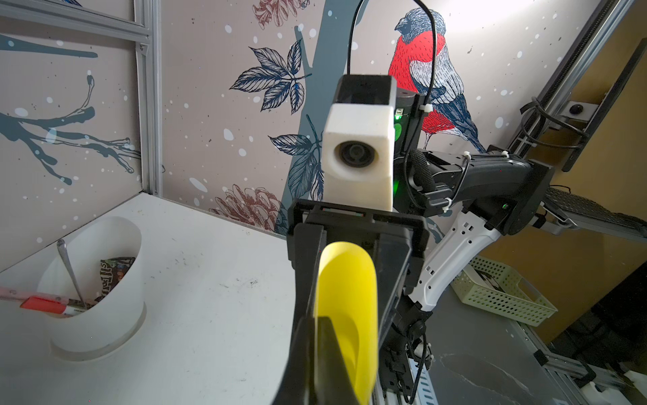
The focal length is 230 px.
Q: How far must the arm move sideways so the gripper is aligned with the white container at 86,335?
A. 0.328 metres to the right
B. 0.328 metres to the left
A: B
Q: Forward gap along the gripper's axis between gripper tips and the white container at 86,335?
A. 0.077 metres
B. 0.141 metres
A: B
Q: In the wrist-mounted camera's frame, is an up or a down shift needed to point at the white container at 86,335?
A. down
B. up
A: A
